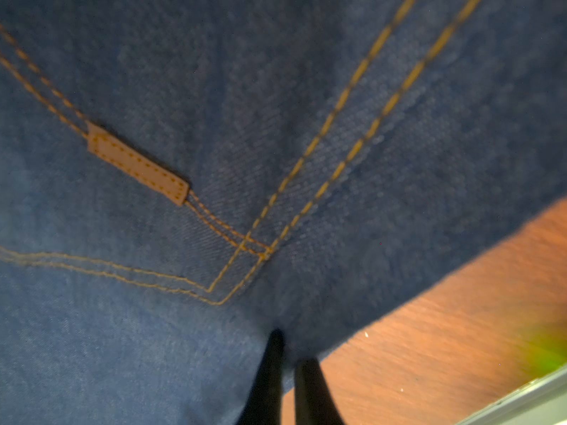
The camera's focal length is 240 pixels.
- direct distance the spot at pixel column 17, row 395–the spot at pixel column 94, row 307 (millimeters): 127
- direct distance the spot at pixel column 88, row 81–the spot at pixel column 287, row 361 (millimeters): 92
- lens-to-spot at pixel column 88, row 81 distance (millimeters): 61
